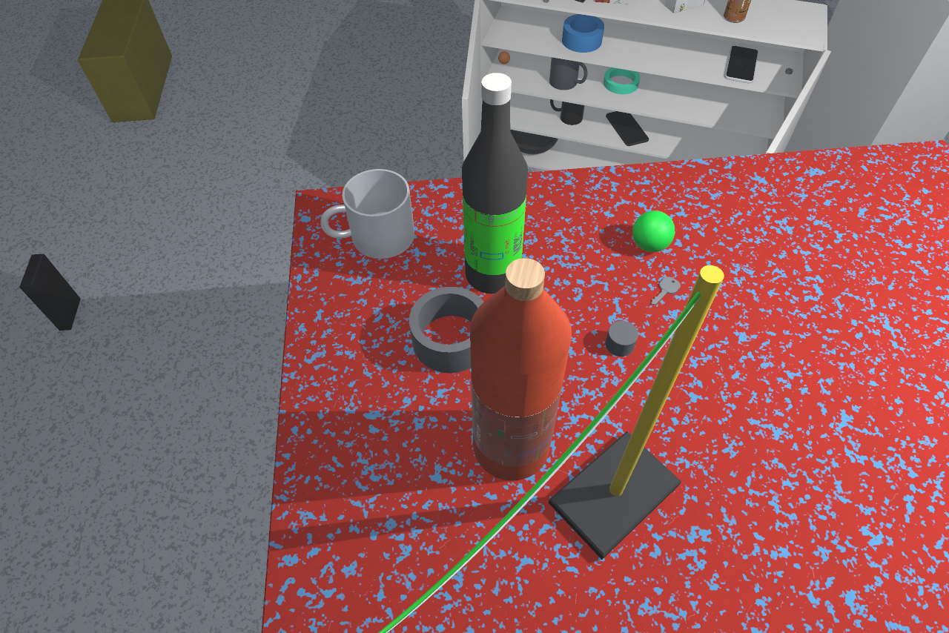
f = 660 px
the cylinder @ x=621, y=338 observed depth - 81.5 cm.
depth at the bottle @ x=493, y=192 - 73.9 cm.
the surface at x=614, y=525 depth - 69.4 cm.
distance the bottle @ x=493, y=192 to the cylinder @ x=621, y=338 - 24.2 cm.
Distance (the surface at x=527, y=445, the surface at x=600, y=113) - 166.8 cm.
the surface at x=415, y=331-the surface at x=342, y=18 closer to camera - The surface at x=415, y=331.
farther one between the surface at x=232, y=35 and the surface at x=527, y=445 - The surface at x=232, y=35.
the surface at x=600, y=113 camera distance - 210.3 cm.
